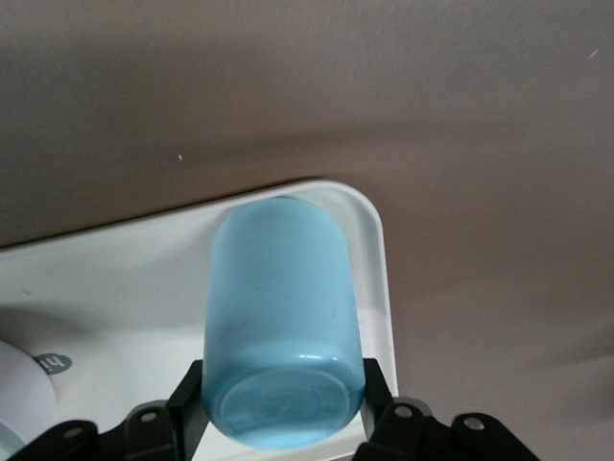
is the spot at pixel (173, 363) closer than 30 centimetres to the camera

Yes.

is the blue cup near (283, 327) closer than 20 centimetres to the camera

Yes.

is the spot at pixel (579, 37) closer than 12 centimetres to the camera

No.

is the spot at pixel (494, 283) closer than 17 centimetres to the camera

No.

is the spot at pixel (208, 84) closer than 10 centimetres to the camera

No.

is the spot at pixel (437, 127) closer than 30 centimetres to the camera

Yes.

